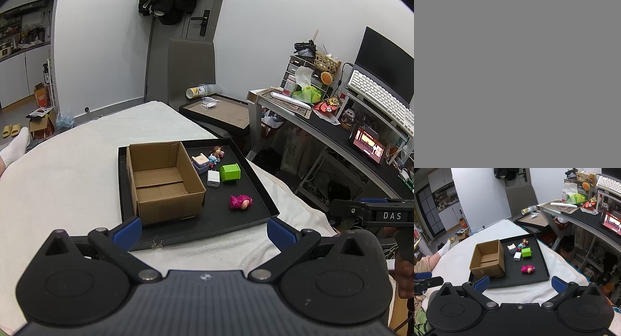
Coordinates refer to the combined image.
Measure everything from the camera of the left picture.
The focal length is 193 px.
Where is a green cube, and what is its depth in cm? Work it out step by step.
Position in the image: (230, 172)
Opposite edges: (219, 174), (240, 172)
Size in the image = √((240 − 219)² + (174 − 172)²) = 21 px
Real size ≈ 6.5 cm
Depth = focal length × real size ÷ size in the image = 193 × 6.5 ÷ 21 = 59.7 cm
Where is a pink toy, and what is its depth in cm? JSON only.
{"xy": [240, 202], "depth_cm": 52.1}
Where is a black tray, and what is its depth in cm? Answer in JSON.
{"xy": [262, 216], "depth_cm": 53.4}
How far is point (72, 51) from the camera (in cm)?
103.4
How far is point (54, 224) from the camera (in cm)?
37.2
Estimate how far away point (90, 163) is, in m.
0.552
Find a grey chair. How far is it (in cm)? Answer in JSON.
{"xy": [192, 64], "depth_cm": 104.7}
